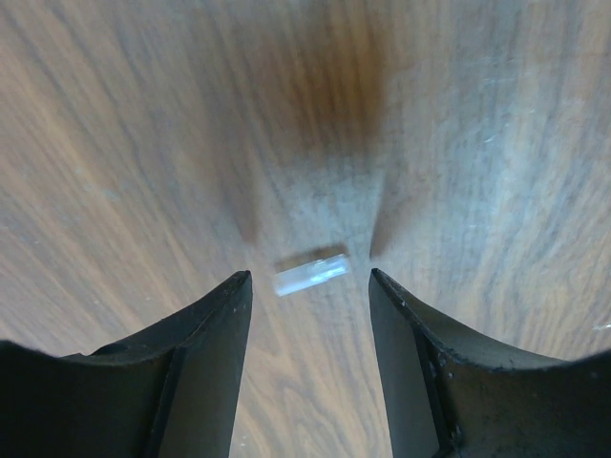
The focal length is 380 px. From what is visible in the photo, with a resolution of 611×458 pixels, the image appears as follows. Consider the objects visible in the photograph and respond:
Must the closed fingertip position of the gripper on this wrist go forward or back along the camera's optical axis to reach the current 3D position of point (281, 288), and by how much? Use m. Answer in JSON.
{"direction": "forward", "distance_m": 0.025}

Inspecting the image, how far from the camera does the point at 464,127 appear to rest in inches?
4.51

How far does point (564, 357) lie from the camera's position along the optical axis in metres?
0.19

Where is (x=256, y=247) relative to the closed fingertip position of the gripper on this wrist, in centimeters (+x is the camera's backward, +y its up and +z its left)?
(-1.0, 1.3, 2.3)

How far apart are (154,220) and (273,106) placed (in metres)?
0.07

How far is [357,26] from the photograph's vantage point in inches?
3.91

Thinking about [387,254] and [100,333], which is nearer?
[387,254]

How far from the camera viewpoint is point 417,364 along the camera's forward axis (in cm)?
8.1

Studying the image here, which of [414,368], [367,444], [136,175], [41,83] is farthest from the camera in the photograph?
[367,444]

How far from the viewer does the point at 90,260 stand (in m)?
0.18

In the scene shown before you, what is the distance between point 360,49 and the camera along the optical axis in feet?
0.34

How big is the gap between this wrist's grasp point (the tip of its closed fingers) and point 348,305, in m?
0.04

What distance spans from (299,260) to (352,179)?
46 mm

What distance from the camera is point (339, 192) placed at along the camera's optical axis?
0.14 metres

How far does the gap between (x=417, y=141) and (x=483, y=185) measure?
29mm

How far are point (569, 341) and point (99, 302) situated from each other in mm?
239

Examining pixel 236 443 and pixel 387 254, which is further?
pixel 236 443

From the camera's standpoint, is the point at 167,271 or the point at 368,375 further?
the point at 368,375

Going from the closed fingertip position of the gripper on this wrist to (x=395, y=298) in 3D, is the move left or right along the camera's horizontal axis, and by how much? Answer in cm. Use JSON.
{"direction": "right", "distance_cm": 2.7}

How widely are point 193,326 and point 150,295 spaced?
0.374 feet

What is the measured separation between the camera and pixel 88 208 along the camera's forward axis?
15.5 centimetres

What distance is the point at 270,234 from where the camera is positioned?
15.3cm

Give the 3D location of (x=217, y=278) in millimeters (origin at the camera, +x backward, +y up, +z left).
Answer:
(-175, -20, 45)

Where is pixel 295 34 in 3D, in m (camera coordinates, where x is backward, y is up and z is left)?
(-0.103, 0.055, 0.005)

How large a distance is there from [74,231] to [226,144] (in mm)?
90

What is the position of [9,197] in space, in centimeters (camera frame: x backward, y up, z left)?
(-15.6, 1.6, 12.8)

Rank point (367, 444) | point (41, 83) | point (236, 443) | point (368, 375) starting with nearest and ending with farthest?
1. point (41, 83)
2. point (368, 375)
3. point (367, 444)
4. point (236, 443)
